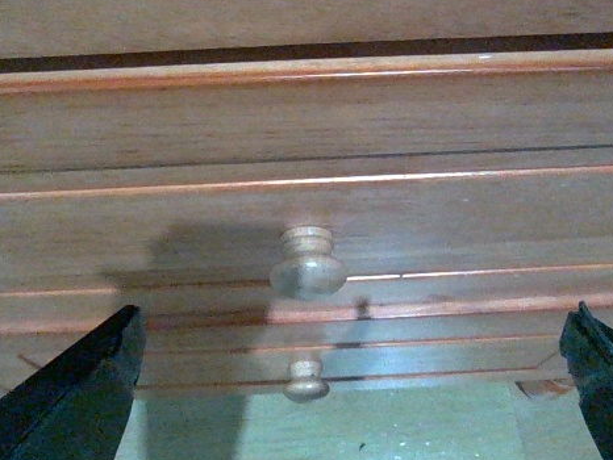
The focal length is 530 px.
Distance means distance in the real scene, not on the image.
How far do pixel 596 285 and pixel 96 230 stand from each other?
19.3cm

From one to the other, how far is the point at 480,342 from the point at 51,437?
240 mm

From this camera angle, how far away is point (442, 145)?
124 mm

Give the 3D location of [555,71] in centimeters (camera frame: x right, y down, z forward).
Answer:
(5.0, -3.2, 10.4)

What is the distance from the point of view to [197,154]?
123 mm

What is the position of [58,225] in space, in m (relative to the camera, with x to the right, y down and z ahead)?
(-0.071, -0.001, 0.149)

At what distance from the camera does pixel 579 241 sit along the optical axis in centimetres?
17.5

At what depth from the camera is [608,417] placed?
0.289 feet

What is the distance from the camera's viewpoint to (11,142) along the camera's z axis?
4.58 inches

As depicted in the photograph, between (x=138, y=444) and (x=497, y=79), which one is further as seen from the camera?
(x=138, y=444)

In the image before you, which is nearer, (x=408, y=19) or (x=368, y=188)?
(x=408, y=19)

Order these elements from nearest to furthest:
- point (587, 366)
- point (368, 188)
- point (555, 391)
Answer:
point (587, 366), point (368, 188), point (555, 391)

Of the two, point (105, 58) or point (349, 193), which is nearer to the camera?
point (105, 58)

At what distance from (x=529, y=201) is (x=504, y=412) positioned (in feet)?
1.251

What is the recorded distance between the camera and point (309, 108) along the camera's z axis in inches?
4.38

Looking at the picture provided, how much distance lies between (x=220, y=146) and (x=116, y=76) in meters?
0.028

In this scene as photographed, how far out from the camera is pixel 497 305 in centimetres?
23.0

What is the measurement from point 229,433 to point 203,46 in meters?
0.433

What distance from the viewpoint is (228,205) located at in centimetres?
14.3

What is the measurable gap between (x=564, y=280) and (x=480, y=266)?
0.148 feet

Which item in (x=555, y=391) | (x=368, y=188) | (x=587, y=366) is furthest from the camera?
(x=555, y=391)

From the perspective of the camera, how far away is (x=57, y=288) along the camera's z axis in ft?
0.616

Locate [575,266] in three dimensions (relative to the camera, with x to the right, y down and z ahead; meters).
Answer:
(0.101, 0.014, 0.196)
